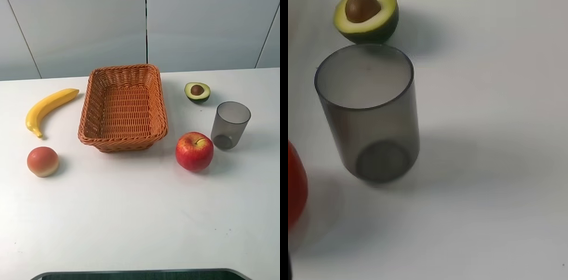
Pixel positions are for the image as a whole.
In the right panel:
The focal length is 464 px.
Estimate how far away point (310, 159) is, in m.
0.405
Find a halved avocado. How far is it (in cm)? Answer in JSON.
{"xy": [366, 14], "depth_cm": 45.1}
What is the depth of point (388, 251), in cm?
35.2
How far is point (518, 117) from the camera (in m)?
0.437
